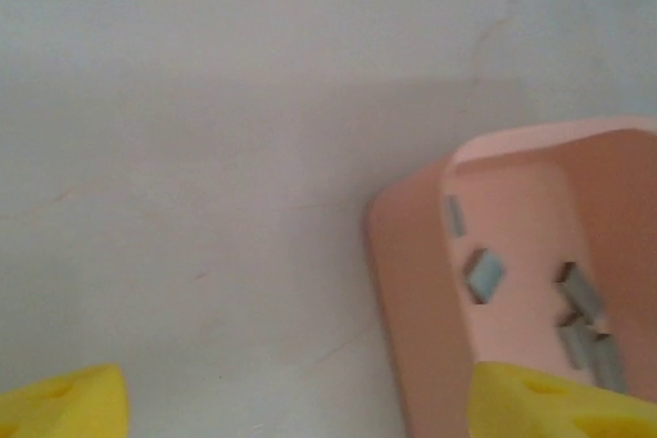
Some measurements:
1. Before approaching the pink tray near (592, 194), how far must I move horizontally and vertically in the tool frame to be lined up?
right: 5.2 in, down: 0.9 in
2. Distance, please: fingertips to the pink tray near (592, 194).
7.5 in
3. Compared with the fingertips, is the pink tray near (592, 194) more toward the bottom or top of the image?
top
